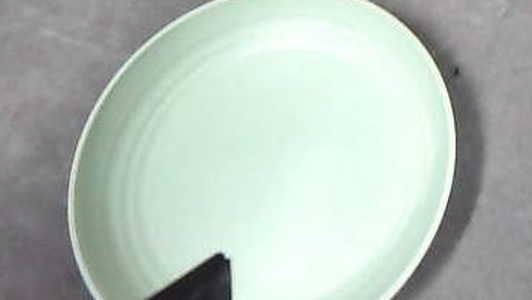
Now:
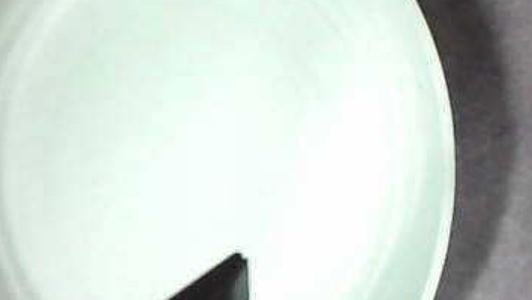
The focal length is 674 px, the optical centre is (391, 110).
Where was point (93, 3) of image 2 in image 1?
[222, 76]
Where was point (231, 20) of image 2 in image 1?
[313, 86]
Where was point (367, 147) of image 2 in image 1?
[397, 155]
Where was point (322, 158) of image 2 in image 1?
[367, 163]
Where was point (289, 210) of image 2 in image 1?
[344, 195]
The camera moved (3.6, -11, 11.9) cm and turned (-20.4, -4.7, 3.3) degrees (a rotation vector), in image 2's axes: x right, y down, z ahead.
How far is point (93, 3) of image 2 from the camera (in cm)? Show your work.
Same point in image 1: (222, 76)
Lens distortion: small
Corrected for the turn = (222, 76) rotated by (20.4, 4.7, -3.3) degrees = (260, -168)
Parallax in y = -168 - 3 = -171 px
Pixels from centre = -168 - 110 = -278 px
Depth = (focal length * move down - pixels from centre * move ahead) / parallax = (674 * (-11) - (-278) * 11.9) / (-171) = (-7414 - (-3308.2)) / (-171) = -4105.8 / (-171) = 24.0 cm
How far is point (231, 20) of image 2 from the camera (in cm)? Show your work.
Same point in image 1: (313, 86)
Lens distortion: small
Corrected for the turn = (313, 86) rotated by (20.4, 4.7, -3.3) degrees = (357, -164)
Parallax in y = -164 - 20 = -184 px
Pixels from centre = -164 - 110 = -274 px
Depth = (focal length * move down - pixels from centre * move ahead) / parallax = (674 * (-11) - (-274) * 11.9) / (-184) = (-7414 - (-3260.6)) / (-184) = -4153.4 / (-184) = 22.6 cm
